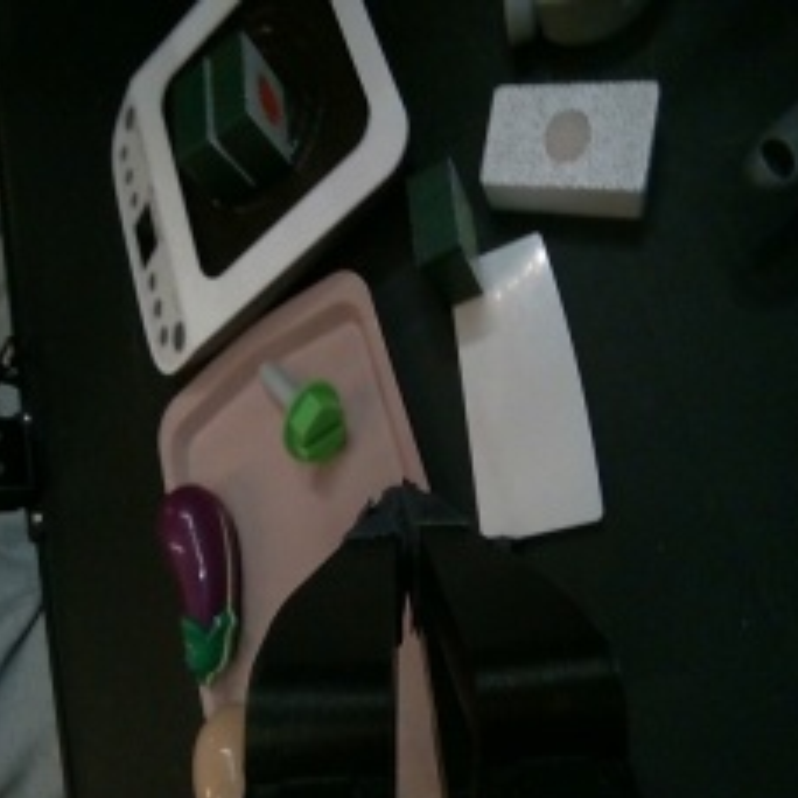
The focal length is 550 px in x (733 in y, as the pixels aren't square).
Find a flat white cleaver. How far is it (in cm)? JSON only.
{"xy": [526, 379], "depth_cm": 25.5}
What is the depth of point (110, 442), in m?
0.371
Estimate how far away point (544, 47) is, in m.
0.278
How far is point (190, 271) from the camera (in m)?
0.340
